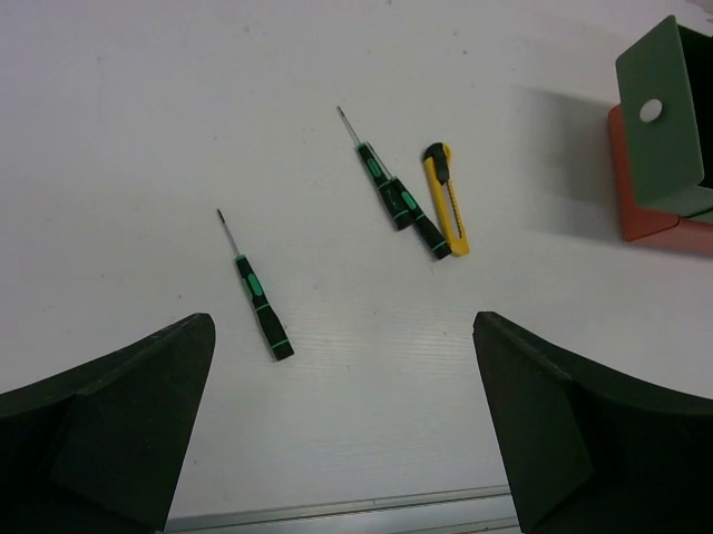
**If you swept your eyes down from the top edge of the picture, which of the lone screwdriver at (256, 296) or the utility knife at (447, 200) would you come to first?**
the utility knife

**To swap the utility knife at (447, 200) and the lone screwdriver at (256, 296), which way should someone at the camera slide the lone screwdriver at (256, 296), right or left?**
right

**If the lone screwdriver at (256, 296) had been mistakenly moved to exactly where the utility knife at (447, 200) is, which way would it need to go back in the image, right or left?**
left

